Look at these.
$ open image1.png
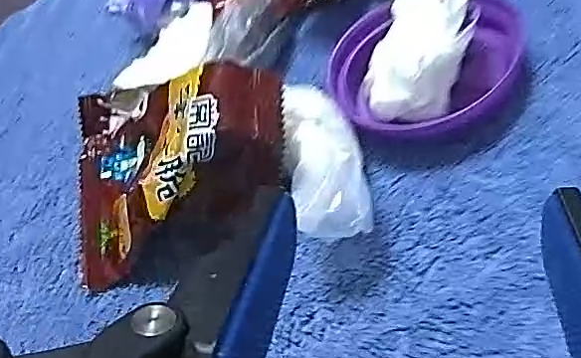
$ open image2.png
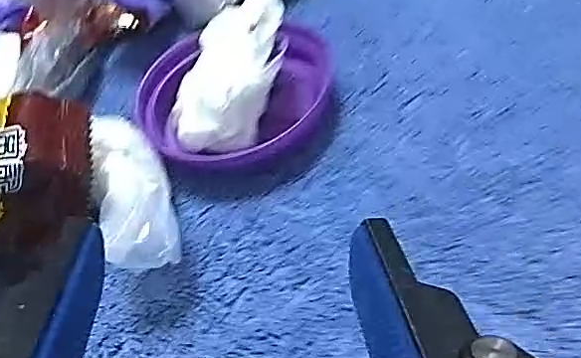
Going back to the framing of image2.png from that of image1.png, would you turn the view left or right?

right

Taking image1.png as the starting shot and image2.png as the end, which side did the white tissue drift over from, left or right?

right

